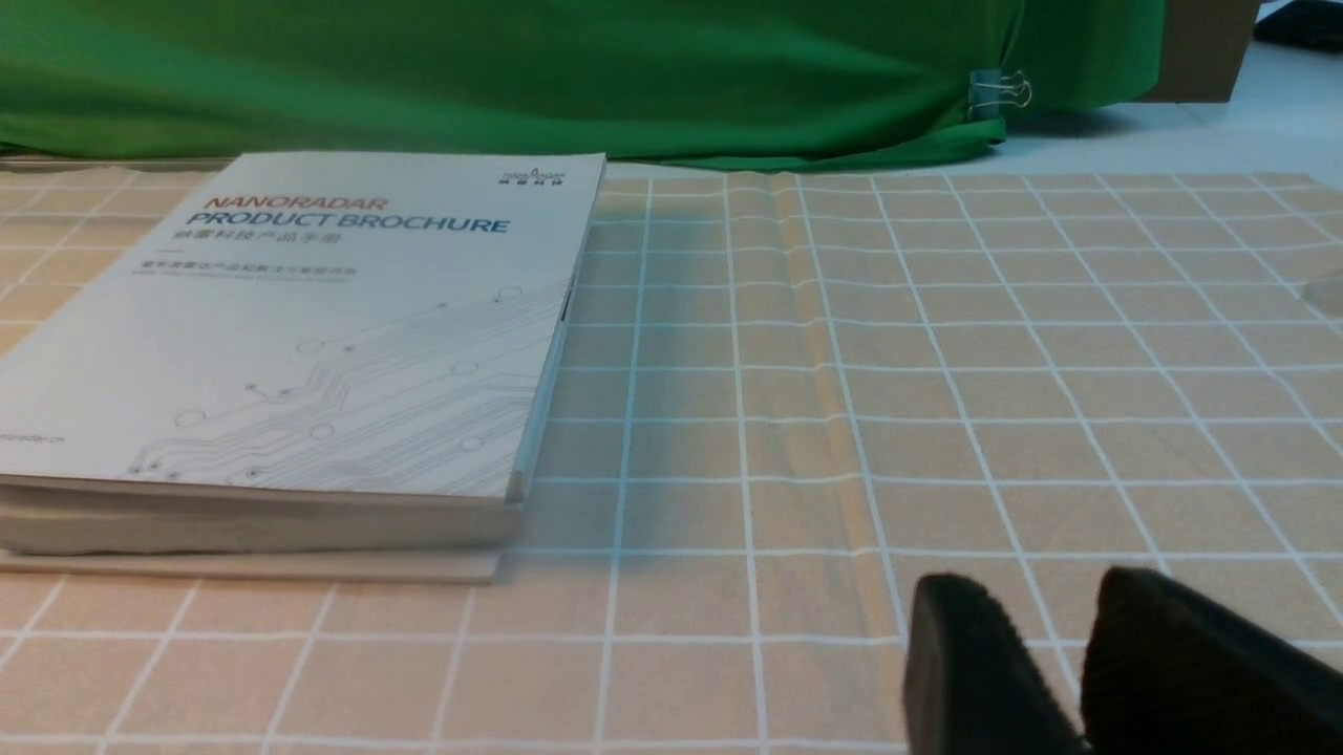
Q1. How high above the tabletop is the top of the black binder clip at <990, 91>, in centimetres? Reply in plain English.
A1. Measured up from the tabletop, the highest point of the black binder clip at <990, 91> is at 5.2 centimeters.

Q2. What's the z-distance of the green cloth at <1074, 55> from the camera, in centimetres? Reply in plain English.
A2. The green cloth at <1074, 55> is at a depth of 54.7 centimeters.

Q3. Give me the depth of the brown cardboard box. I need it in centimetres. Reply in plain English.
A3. Along the camera's viewing axis, the brown cardboard box is 58.6 centimeters out.

